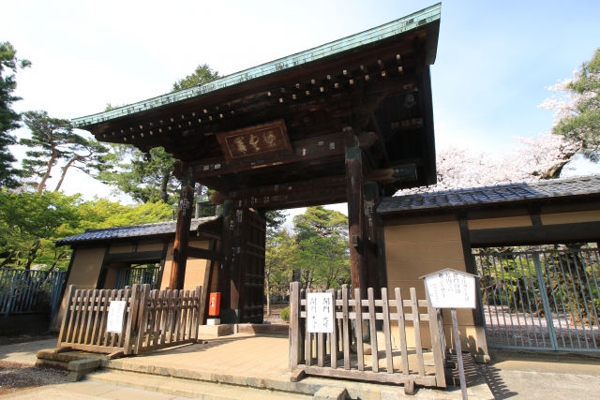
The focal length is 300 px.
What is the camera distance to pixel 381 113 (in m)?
6.98

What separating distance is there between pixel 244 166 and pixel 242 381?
4.64 metres

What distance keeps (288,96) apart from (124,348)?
5392 millimetres

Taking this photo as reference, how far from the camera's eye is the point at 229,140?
709cm

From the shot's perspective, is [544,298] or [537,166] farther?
[537,166]

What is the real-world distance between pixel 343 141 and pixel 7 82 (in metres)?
15.1

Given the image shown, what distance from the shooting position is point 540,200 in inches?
226

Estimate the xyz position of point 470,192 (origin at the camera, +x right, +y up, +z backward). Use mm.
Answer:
(3921, 173, -6918)

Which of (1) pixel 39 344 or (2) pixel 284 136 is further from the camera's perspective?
(1) pixel 39 344

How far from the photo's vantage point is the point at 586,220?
572 cm

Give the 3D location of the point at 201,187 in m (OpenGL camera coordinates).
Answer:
(-7.05, 0.87, -21.39)

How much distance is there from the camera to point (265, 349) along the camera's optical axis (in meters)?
5.67

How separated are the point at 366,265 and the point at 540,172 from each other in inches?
813

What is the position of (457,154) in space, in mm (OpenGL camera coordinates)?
(13641, 3967, -25922)

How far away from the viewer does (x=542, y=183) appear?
658 cm

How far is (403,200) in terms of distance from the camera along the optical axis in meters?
6.97

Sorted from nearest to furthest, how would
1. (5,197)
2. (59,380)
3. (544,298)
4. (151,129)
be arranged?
(59,380) < (544,298) < (151,129) < (5,197)

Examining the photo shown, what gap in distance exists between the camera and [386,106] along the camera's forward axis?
6.73 metres

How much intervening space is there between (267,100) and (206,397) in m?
5.19

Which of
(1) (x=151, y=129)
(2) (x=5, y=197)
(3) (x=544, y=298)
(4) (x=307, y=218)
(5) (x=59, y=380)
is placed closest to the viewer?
(5) (x=59, y=380)

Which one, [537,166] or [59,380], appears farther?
[537,166]

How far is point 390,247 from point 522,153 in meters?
21.2

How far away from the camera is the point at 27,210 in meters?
11.8
